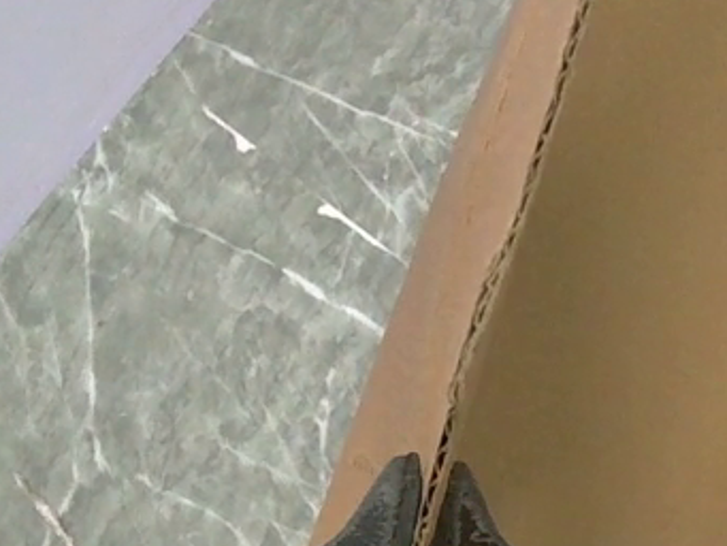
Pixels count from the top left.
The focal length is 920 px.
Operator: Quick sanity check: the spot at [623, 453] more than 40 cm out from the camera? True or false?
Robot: false
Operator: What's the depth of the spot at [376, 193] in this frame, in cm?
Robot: 49.5 cm
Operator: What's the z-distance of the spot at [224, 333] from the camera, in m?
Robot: 0.500 m
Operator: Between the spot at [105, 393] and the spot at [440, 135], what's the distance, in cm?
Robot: 22.8 cm
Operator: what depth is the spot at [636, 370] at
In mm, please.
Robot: 214 mm
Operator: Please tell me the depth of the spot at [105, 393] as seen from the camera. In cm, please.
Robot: 51.7 cm
